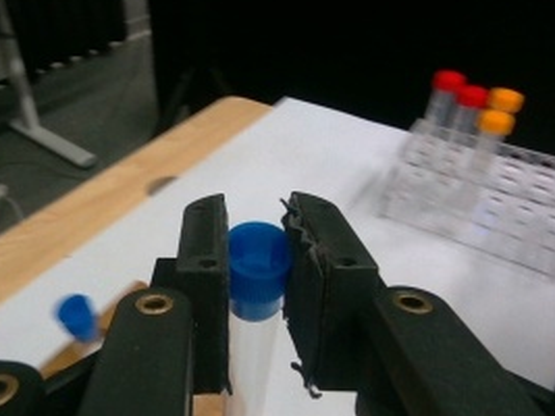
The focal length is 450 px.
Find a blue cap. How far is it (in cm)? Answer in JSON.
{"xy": [258, 240], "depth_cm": 10.0}
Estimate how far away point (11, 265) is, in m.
0.42
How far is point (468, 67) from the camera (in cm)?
91.0
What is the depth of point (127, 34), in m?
2.63
